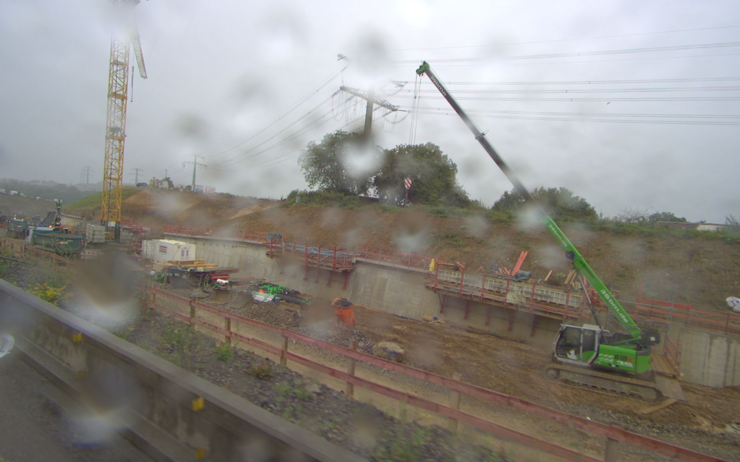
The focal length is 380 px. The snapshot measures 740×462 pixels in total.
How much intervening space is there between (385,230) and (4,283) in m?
39.9

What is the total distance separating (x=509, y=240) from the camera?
122 ft

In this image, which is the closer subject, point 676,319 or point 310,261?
point 676,319

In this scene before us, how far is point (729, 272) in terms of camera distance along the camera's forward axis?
2709 centimetres

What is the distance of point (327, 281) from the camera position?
130 ft

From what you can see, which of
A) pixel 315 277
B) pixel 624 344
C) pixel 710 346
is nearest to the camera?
pixel 624 344

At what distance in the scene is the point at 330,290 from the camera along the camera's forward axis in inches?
1541

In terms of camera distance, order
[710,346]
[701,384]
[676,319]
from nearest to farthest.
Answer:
1. [701,384]
2. [710,346]
3. [676,319]

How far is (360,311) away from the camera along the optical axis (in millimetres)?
29432

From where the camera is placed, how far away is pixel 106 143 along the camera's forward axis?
47.9 meters

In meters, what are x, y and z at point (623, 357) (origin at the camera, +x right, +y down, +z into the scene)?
(11.38, 5.08, 17.21)

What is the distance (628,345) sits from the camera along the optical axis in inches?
688

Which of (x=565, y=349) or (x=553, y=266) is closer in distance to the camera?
(x=565, y=349)

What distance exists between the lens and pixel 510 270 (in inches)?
1290

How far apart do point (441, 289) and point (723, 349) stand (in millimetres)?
17443

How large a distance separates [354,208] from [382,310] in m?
21.3

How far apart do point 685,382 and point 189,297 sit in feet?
99.8

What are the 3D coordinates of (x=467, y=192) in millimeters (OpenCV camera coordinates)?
(17029, -8397, 67798)

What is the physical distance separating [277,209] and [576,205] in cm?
4703

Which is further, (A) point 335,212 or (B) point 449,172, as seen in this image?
(B) point 449,172

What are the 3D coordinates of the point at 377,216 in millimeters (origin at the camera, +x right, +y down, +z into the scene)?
(735, -3070, 48879)

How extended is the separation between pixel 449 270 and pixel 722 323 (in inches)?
653

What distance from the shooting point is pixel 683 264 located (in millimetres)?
28915
